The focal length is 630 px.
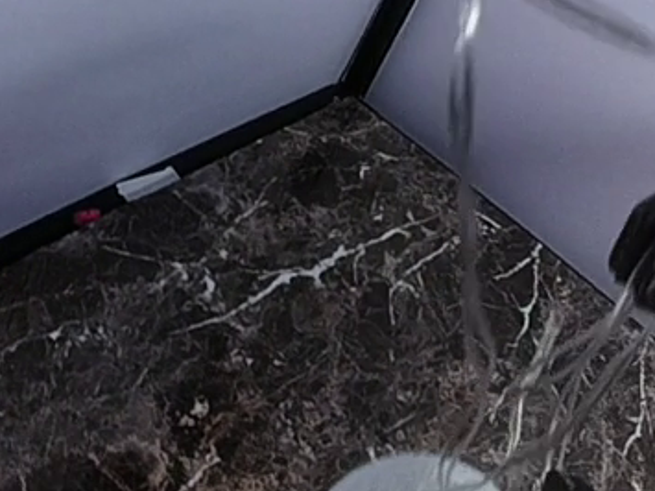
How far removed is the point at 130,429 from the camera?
382mm

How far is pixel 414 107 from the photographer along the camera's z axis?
825mm

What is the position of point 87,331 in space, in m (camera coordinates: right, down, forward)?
(-0.165, 0.062, 0.415)

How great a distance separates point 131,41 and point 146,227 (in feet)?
0.497

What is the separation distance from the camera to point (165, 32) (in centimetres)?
45.6

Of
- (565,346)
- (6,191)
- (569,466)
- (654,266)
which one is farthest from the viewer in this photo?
(565,346)

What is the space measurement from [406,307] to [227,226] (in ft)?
0.566

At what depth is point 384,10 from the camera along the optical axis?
2.466 feet

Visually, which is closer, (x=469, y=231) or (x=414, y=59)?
(x=469, y=231)

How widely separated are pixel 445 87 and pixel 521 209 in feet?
0.609

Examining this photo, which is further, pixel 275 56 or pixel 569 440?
pixel 275 56

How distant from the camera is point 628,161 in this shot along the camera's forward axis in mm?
691

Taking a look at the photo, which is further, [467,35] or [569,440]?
[467,35]

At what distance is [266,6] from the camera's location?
54.7cm

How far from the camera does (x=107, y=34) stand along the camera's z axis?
0.403m

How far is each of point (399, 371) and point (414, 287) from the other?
0.336 feet

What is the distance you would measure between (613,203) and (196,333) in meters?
0.534

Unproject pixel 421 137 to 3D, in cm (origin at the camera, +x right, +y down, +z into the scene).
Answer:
(12.7, -14.4, 83.7)

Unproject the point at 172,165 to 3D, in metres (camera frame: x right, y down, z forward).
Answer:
(-0.146, -0.075, 0.583)

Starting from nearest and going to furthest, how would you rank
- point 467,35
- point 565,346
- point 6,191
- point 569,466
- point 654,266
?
point 654,266 < point 6,191 < point 569,466 < point 565,346 < point 467,35

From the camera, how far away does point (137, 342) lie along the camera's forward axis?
1.400ft

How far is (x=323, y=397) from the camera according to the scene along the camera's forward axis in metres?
0.460

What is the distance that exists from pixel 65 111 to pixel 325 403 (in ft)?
0.931
